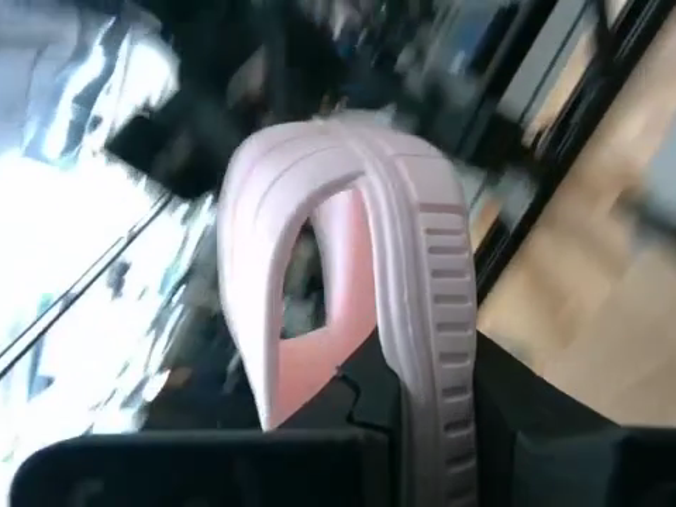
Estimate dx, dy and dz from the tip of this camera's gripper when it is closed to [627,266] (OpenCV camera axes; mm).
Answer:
(268, -7, 320)

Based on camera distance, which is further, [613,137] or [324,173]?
[613,137]

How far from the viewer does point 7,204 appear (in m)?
3.50

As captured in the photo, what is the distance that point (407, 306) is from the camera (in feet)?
0.27

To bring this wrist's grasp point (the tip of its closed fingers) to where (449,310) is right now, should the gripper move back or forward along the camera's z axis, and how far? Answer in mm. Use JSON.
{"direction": "back", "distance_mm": 25}

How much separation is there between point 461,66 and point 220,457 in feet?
3.10

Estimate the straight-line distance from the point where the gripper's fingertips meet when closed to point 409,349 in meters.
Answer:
0.03

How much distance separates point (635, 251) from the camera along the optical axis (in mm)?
425

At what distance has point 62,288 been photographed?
12.732 ft

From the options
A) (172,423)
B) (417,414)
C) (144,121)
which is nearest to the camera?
(417,414)

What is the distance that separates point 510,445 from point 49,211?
14.080 ft

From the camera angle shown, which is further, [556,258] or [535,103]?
[535,103]

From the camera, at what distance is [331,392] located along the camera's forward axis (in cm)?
6.9

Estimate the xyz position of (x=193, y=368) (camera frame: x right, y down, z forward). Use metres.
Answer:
(-1.399, 1.124, 4.584)

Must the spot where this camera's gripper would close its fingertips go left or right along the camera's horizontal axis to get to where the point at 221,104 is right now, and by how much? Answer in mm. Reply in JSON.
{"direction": "left", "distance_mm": 79}

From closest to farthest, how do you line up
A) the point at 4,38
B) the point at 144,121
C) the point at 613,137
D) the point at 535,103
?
1. the point at 144,121
2. the point at 613,137
3. the point at 535,103
4. the point at 4,38

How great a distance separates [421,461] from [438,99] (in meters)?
0.59

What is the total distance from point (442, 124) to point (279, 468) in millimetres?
604

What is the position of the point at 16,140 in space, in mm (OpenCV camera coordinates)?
(-2263, -801, 3420)

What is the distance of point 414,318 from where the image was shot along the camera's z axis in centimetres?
8.2

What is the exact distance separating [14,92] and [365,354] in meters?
4.02

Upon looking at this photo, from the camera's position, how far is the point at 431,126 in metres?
0.60

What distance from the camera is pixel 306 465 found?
0.04 metres

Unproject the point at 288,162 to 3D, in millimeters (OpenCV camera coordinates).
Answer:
(-12, -23, 115)

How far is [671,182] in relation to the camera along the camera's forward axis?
1.169ft

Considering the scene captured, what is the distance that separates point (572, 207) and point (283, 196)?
21.07 inches
